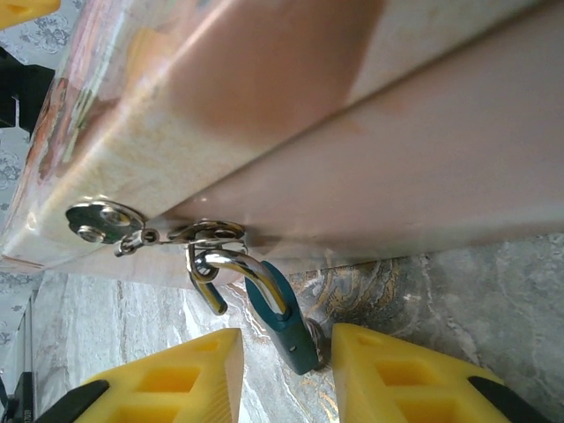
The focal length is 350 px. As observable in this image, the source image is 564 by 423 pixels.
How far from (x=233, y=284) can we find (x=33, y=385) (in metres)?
0.41

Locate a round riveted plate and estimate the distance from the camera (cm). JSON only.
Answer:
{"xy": [104, 218], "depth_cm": 6.9}

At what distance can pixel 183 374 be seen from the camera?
0.07 metres

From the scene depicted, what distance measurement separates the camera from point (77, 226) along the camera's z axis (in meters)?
0.07

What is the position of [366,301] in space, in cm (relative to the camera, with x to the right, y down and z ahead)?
(2.5, 2.8, 10.4)

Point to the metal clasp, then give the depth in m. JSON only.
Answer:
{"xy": [207, 233], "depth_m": 0.080}

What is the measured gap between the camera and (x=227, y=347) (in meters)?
0.08

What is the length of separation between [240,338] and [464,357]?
2.16 inches

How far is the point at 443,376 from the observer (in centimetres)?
6.4

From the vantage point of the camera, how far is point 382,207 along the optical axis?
0.232ft

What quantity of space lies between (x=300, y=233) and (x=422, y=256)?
3.6 cm

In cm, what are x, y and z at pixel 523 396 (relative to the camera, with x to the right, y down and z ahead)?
(5.0, 3.9, 7.1)

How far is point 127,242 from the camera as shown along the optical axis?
77 mm

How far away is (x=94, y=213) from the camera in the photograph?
0.07m

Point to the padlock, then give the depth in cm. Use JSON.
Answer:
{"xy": [286, 322], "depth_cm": 9.3}

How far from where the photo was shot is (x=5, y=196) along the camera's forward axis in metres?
0.54

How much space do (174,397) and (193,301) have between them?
12.4 cm

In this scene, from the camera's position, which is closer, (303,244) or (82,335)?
(303,244)

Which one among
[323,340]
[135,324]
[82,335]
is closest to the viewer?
[323,340]

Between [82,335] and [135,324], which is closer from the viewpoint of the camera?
[135,324]
